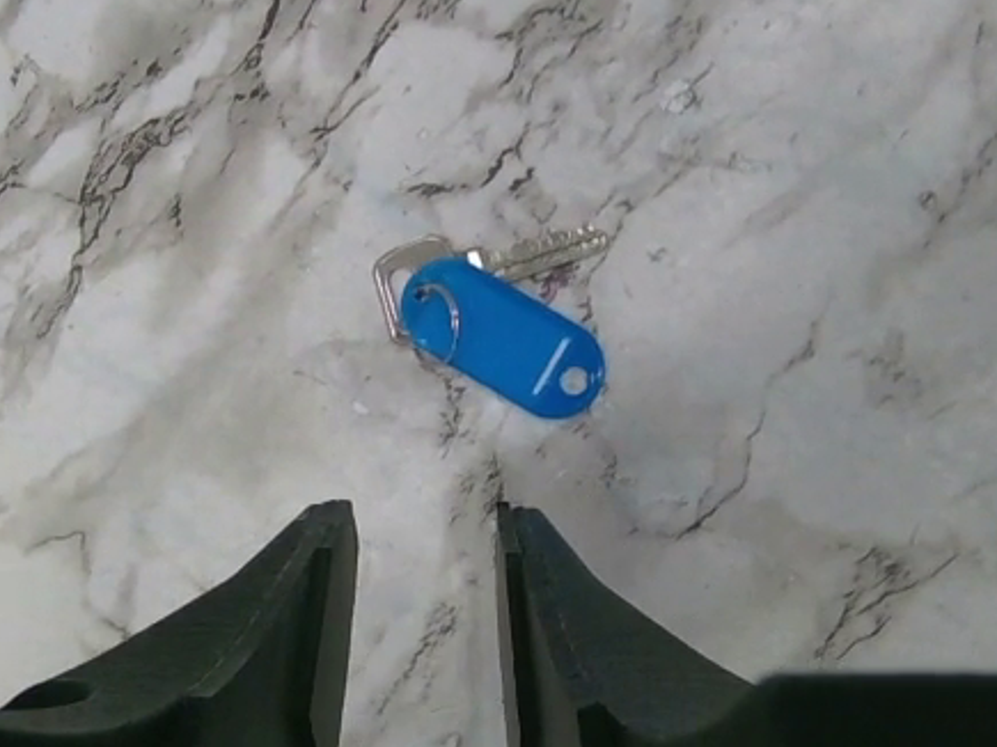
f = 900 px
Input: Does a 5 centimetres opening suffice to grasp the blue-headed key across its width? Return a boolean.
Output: True
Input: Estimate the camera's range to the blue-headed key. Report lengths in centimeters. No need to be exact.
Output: Approximately 20 centimetres
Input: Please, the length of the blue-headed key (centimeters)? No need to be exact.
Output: Approximately 5 centimetres
